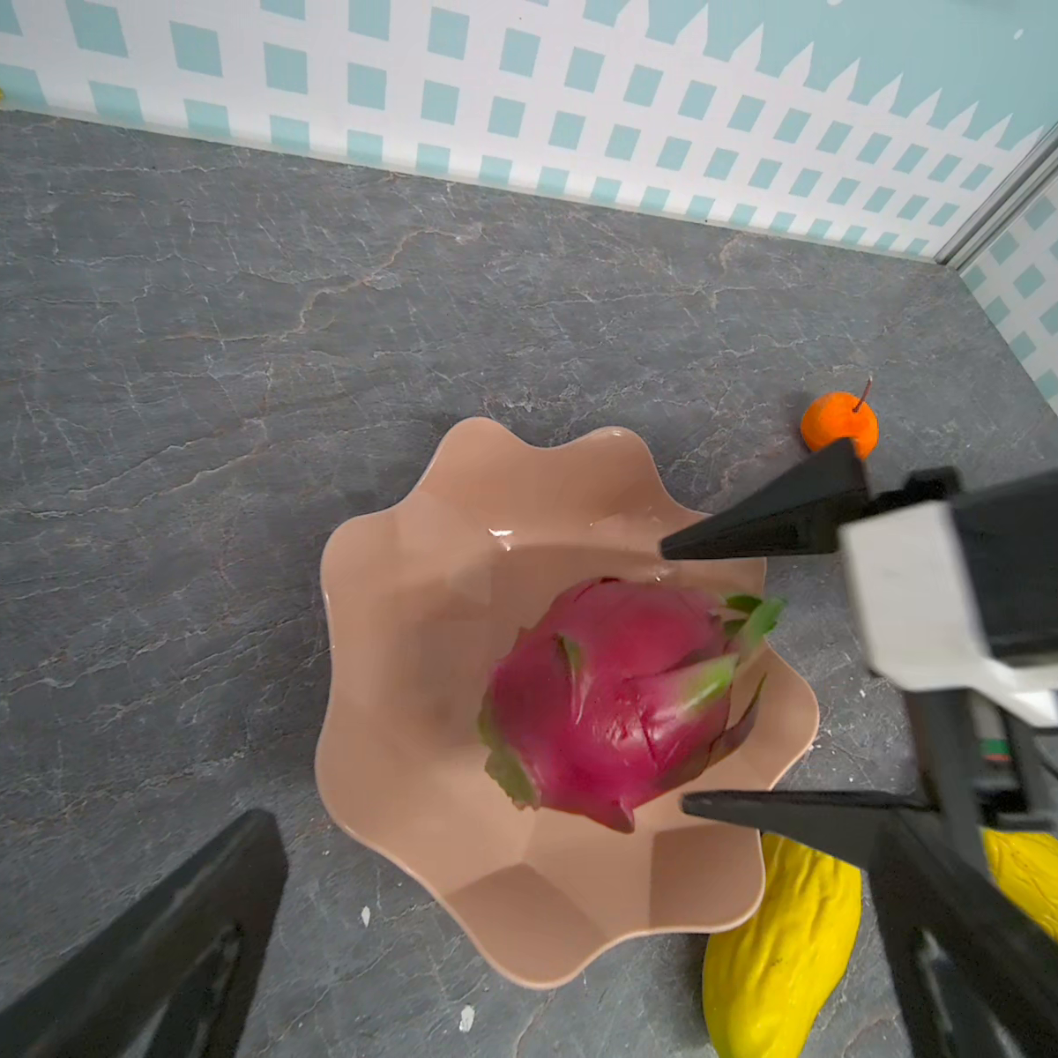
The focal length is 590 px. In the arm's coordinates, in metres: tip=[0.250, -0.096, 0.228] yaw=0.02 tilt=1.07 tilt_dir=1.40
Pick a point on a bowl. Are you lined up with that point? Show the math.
Bowl: at (519, 519)
Where the gripper would land if lowered vertically: (428, 896)
Offset right in the image ≈ 0.035 m
Offset up in the image ≈ 0.180 m
Image right, in the arm's axes = (cos(yaw), sin(yaw)) = (cos(0.02), sin(0.02)) = (1.000, 0.020)
Image up, in the arm's axes = (-sin(yaw), cos(yaw)) = (-0.020, 1.000)
Move = offset right × image right + offset up × image up = 0.035 × (1.000, 0.020) + 0.180 × (-0.020, 1.000) = (0.031, 0.181) m
New position = tip + move = (0.250, -0.096) + (0.031, 0.181) = (0.281, 0.085) m
Length of the move = √(0.031² + 0.181²) = 0.184 m
Lined up (within 0.02 m)? 0.184 ≥ 0.02, so no
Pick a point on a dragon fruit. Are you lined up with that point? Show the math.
Dragon fruit: at (607, 689)
Where the gripper would land if lowered vertically: (428, 896)
Offset right in the image ≈ 0.047 m
Offset up in the image ≈ 0.058 m
Image right, in the arm's axes = (cos(yaw), sin(yaw)) = (cos(0.02), sin(0.02)) = (1.000, 0.020)
Image up, in the arm's axes = (-sin(yaw), cos(yaw)) = (-0.020, 1.000)
Move = offset right × image right + offset up × image up = 0.047 × (1.000, 0.020) + 0.058 × (-0.020, 1.000) = (0.046, 0.059) m
New position = tip + move = (0.250, -0.096) + (0.046, 0.059) = (0.296, -0.037) m
Length of the move = √(0.046² + 0.059²) = 0.075 m
Lined up (within 0.02 m)? 0.075 ≥ 0.02, so no
